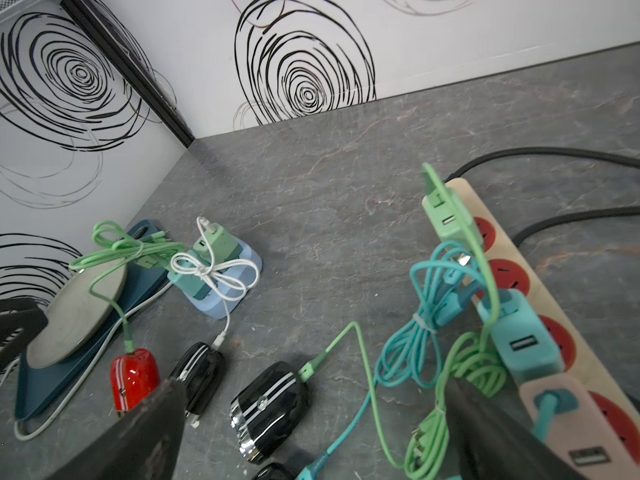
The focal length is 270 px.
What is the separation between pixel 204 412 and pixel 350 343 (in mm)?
174

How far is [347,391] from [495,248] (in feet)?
0.561

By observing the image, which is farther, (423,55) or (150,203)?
(150,203)

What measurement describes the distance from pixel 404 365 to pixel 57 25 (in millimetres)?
883

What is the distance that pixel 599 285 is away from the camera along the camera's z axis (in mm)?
211

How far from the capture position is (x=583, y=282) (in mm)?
217

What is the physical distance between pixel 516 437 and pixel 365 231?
0.271 meters

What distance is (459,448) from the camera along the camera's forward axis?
9.0 cm

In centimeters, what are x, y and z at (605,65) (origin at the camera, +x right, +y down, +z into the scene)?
(33.9, -19.4, 32.4)

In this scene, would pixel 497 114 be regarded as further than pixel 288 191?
No

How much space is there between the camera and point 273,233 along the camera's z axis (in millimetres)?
399

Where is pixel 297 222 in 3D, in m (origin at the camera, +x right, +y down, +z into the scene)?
(-0.034, -0.024, 0.394)

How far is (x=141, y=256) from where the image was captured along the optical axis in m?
0.277

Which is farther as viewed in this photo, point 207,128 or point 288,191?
point 207,128

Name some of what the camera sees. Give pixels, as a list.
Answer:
- beige power strip (466, 193)

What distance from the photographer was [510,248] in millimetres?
217

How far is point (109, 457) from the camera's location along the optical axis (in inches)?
2.39

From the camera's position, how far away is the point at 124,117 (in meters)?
0.672
